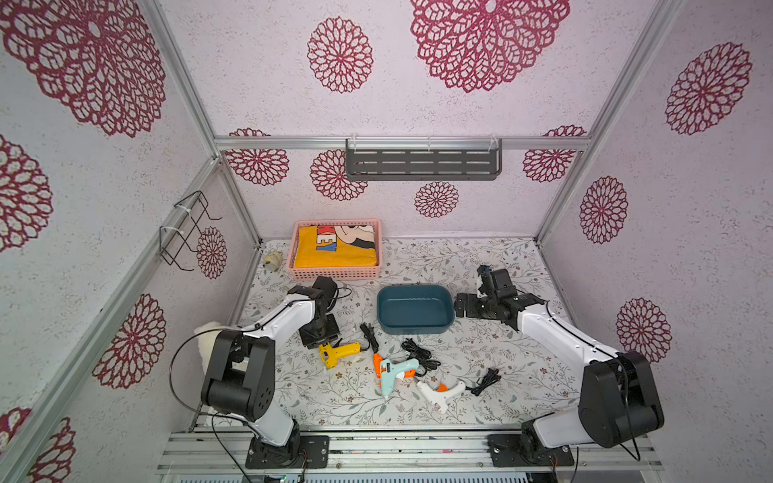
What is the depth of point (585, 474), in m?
0.733
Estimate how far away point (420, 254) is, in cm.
119.5
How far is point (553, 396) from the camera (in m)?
0.846
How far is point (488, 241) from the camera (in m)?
1.241
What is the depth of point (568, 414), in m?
0.553
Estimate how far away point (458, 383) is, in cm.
85.1
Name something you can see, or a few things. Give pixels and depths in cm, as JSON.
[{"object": "white hot glue gun", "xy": [438, 398], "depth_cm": 82.7}, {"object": "blue gun black cable", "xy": [424, 357], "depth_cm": 89.1}, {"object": "white gun black cable", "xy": [492, 376], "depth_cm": 86.8}, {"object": "teal plastic storage box", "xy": [400, 309], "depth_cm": 103.1}, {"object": "small beige toy", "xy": [273, 260], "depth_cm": 110.0}, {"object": "pink plastic basket", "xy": [358, 273], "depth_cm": 107.5}]
